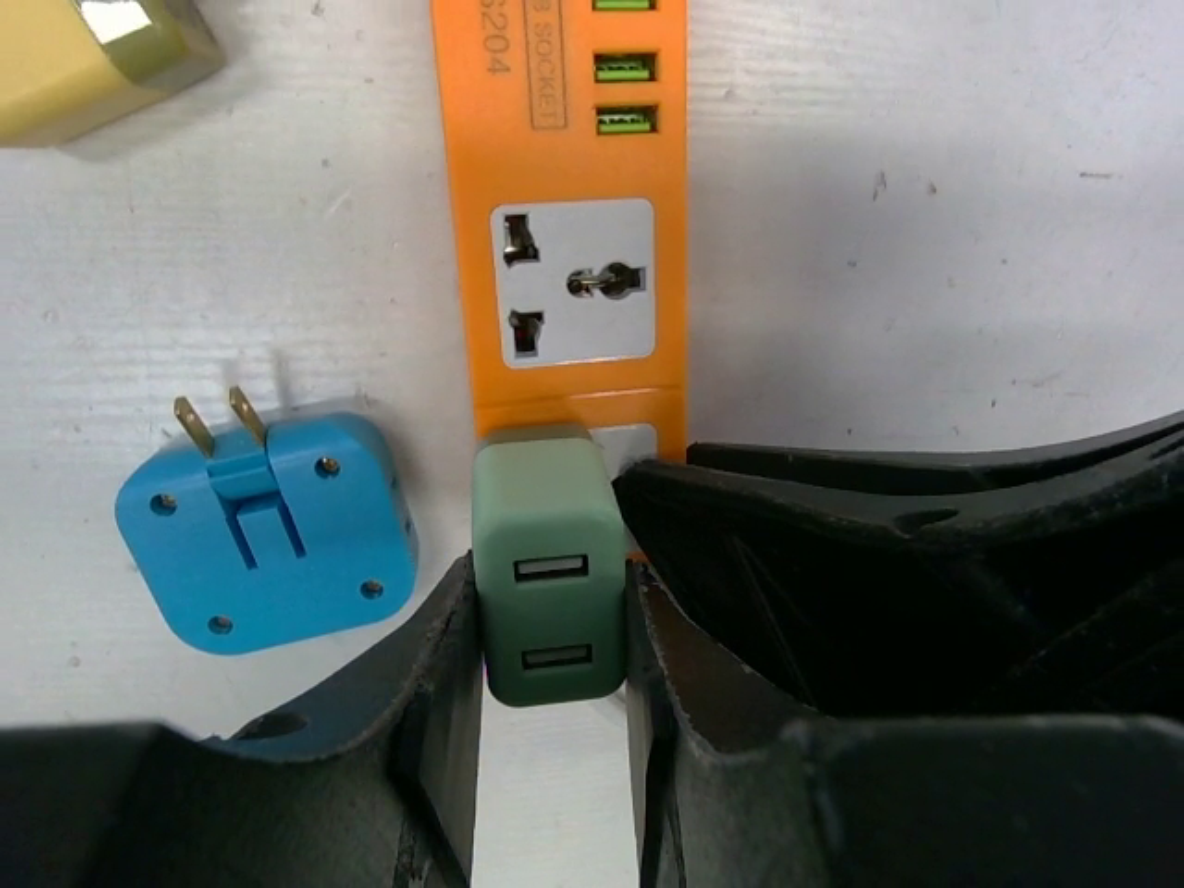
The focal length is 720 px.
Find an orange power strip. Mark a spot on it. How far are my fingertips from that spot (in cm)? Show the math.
Where the fingertips would meet: at (564, 569), depth ~ 14.8 cm
Orange power strip: at (561, 91), depth ~ 13.6 cm
Ahead = object depth - fingertip depth = 13.6 - 14.8 = -1.2 cm
Right of the fingertips ~ 0.0 cm
Down from the fingertips ~ -9.2 cm
Total distance = sqrt(ahead**2 + right**2 + down**2) = sqrt((-1.2)**2 + 0.0**2 + (-9.2)**2) = 9.3 cm
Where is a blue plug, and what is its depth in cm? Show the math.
Location: (269, 537)
Edge pixels: (128, 545), (396, 481)
Span in the image = sqrt((396 - 128)**2 + (545 - 481)**2) = 276 px
Actual span ~ 6.6 cm
Distance = focal length * actual span / span in the image = 720 * 6.6 / 276 = 17.2 cm
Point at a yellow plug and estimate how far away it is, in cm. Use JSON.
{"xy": [84, 63], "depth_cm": 12.8}
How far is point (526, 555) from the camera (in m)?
0.12
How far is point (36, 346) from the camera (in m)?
0.17
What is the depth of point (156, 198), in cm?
16.1
